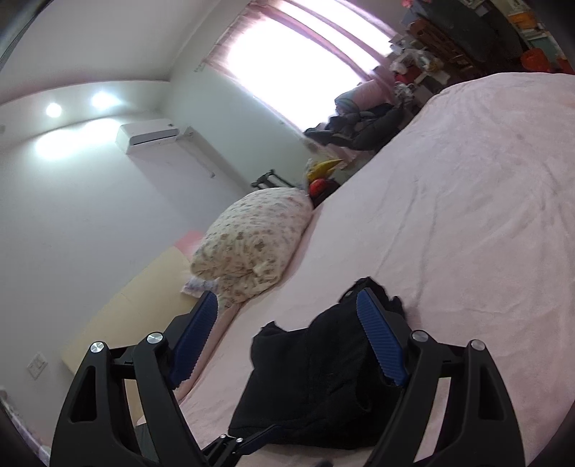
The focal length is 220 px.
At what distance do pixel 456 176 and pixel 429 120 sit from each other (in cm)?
55.9

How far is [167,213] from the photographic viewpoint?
1831mm

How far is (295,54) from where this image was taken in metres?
1.877

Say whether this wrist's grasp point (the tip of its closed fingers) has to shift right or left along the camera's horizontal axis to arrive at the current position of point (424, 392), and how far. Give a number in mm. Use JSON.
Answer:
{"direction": "right", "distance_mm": 40}

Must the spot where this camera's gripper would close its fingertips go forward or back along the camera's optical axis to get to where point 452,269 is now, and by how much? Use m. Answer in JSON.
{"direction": "forward", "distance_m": 0.105}

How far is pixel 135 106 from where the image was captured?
2171 millimetres

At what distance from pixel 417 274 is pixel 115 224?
6.204 feet

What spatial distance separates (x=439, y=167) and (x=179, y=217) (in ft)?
6.630

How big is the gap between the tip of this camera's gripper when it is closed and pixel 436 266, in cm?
25.6

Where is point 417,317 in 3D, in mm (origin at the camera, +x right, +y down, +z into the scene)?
(166, 108, 234)

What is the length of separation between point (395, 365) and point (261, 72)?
2831mm

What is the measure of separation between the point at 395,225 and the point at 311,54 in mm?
2381

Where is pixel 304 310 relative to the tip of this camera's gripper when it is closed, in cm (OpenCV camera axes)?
(4.0, 15.6, 39.5)

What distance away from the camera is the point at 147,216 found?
1644 millimetres

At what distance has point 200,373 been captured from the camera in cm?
72.1

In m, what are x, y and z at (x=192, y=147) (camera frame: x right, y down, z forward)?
(-1.323, -1.179, 2.702)

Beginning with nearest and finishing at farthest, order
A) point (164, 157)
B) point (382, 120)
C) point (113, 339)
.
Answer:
point (113, 339)
point (382, 120)
point (164, 157)

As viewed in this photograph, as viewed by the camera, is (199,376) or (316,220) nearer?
(199,376)

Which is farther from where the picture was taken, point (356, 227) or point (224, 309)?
point (224, 309)

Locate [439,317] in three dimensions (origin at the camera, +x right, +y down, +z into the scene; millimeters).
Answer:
(179, 99, 203)

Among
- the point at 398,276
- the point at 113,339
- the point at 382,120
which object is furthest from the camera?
the point at 382,120

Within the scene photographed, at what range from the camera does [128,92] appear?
1.866 meters

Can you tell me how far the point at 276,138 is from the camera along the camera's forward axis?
2.490 metres

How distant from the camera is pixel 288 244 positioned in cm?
96.0

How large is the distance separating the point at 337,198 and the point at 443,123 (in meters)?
0.687

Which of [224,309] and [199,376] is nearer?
[199,376]

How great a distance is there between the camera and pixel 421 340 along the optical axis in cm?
6.7
